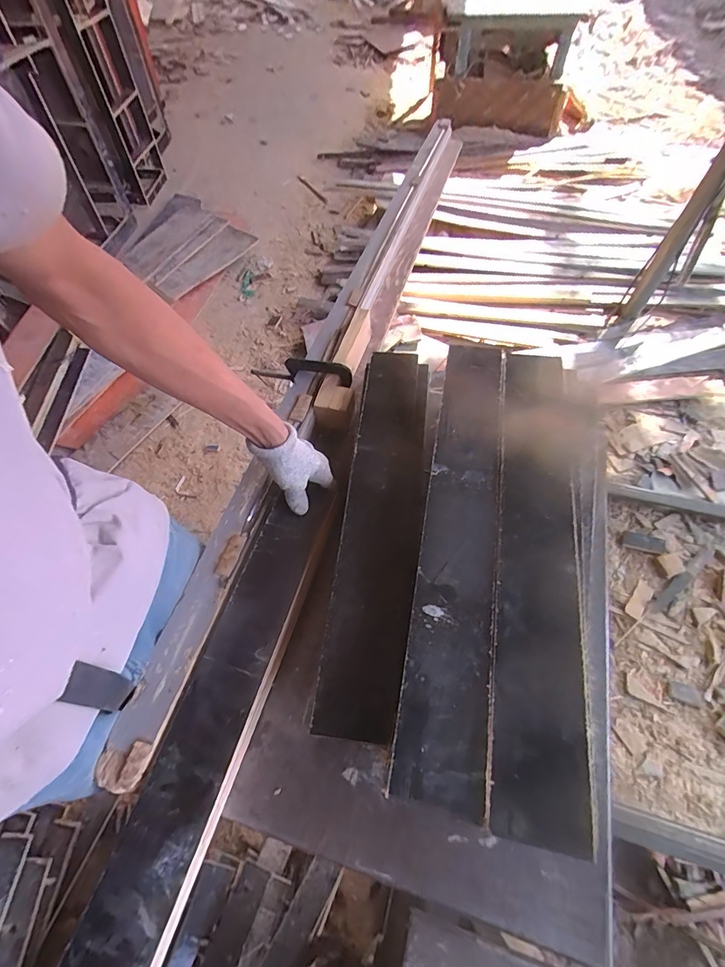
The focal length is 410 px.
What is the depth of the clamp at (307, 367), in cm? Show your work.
Edges: (251, 369), (352, 380)
Physical span ~ 19.1 cm
Span in the image = sqrt((352 - 251)**2 + (380 - 369)**2) = 102 px
Depth = focal length * physical span / span in the image = 410 * 19.1 / 102 = 76.8 cm
